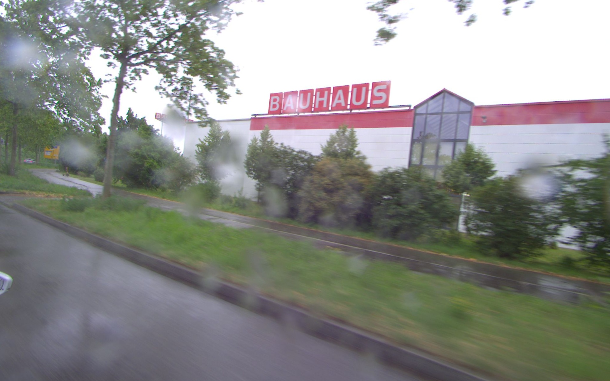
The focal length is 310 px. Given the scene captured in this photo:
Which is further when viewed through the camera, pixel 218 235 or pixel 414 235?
pixel 414 235

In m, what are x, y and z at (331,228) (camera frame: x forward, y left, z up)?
(13.38, -1.07, -1.20)

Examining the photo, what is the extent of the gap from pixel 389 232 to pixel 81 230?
1003 centimetres

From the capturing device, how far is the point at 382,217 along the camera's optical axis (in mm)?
12474

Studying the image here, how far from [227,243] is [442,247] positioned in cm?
757

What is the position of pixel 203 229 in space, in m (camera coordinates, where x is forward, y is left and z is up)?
(8.43, 2.76, -0.80)

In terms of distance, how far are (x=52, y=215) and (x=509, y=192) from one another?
1390 centimetres

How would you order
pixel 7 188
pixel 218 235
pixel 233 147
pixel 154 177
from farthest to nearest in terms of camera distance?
pixel 233 147 > pixel 154 177 > pixel 7 188 > pixel 218 235

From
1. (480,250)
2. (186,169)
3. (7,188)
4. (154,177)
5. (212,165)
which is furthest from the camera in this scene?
(212,165)

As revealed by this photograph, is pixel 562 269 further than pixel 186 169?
No

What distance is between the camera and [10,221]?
7784 mm

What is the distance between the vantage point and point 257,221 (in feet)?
43.8

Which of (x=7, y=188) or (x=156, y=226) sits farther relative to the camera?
(x=7, y=188)

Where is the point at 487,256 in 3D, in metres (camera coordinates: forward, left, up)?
(10.53, -6.09, -1.86)

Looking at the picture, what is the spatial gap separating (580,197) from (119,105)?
51.6ft

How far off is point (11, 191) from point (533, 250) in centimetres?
2057

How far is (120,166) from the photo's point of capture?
77.5ft

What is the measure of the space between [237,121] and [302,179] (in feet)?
78.5

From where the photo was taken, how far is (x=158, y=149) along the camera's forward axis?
24.1m

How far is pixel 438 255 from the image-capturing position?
10.5 meters

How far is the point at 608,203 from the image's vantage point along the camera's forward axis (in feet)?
31.5

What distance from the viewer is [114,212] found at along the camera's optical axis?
998 centimetres

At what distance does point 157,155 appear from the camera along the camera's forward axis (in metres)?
23.5
